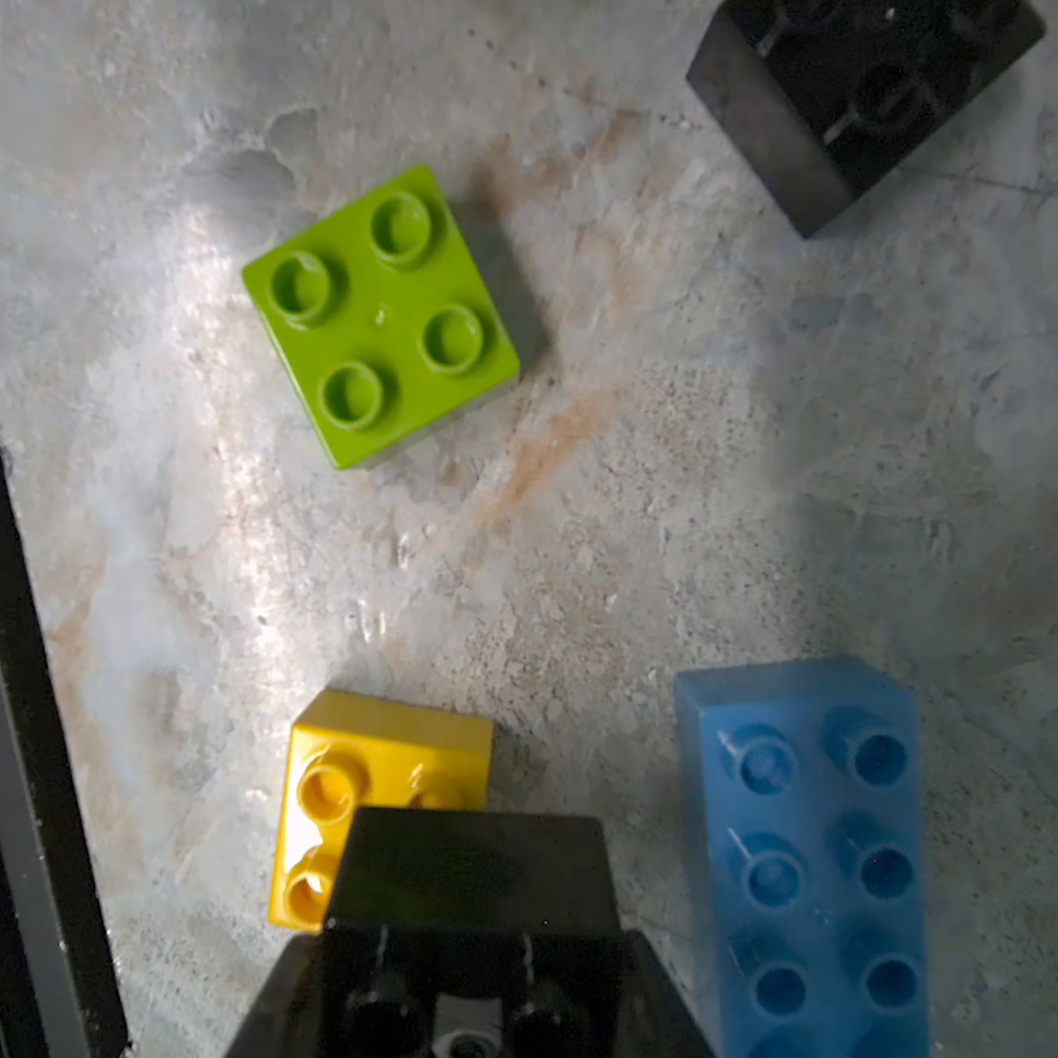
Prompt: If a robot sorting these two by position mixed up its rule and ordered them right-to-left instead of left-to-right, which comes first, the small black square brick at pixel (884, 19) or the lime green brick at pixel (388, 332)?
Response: the small black square brick

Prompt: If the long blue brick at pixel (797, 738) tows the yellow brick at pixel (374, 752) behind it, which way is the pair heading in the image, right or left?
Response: right

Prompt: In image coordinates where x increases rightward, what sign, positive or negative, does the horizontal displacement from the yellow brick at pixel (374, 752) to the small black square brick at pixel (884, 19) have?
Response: positive

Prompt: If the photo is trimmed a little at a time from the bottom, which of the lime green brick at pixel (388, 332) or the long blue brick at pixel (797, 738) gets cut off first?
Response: the long blue brick

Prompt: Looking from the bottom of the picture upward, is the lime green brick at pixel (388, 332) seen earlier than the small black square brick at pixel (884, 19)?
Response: yes

